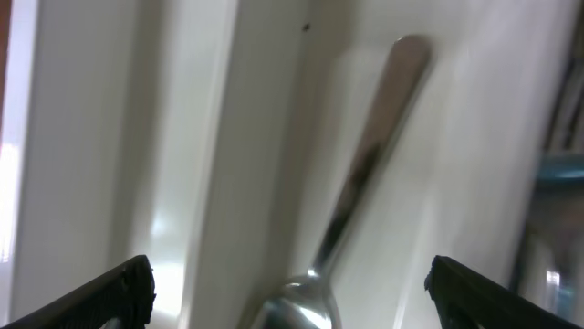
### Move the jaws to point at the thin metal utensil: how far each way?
right 0.5 centimetres, then down 6.2 centimetres

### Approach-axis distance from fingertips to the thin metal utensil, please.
approx. 3.8 centimetres

